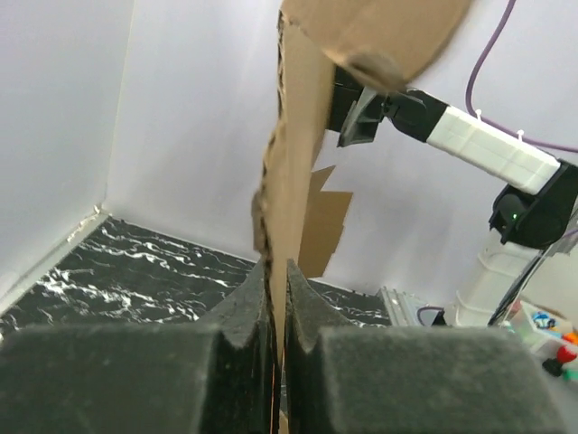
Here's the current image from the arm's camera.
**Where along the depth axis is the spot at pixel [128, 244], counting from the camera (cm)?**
Approx. 76.3 cm

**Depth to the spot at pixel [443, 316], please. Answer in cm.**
Approx. 64.6 cm

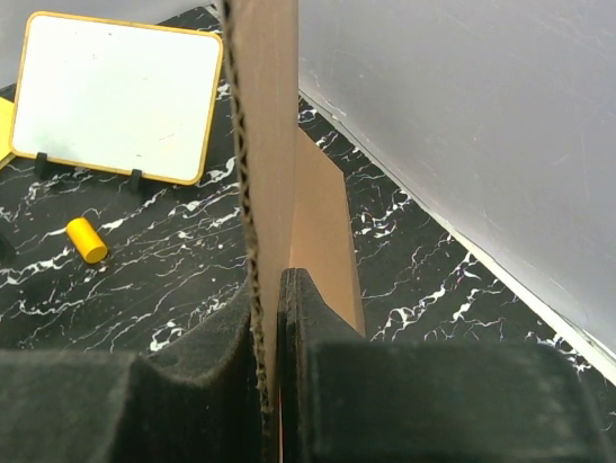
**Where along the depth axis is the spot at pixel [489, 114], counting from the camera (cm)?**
Approx. 48.3 cm

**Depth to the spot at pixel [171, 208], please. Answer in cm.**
Approx. 61.7 cm

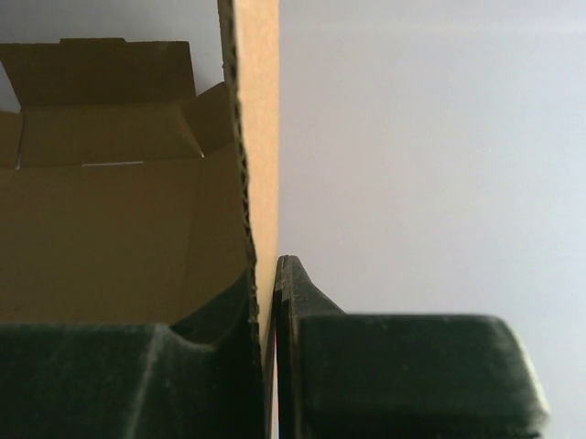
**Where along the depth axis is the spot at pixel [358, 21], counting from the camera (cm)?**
Approx. 39.5 cm

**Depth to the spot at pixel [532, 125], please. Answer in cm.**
Approx. 40.4 cm

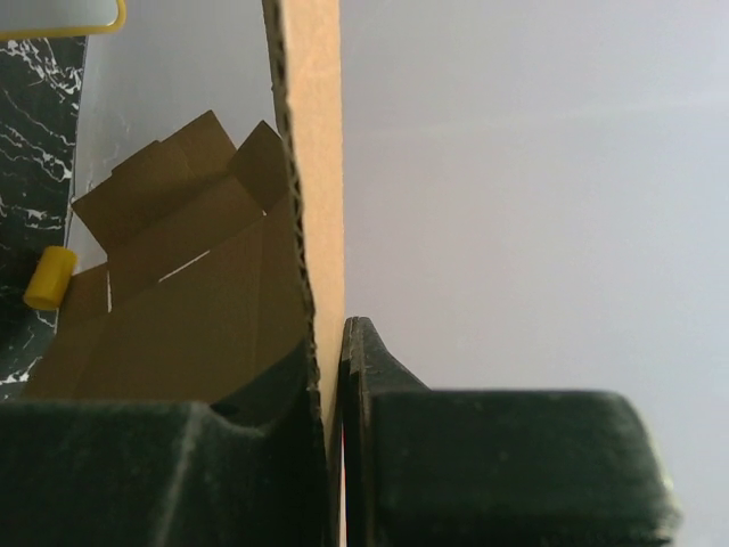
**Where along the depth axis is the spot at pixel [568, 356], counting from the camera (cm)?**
Approx. 43.3 cm

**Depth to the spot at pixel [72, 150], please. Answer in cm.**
Approx. 49.6 cm

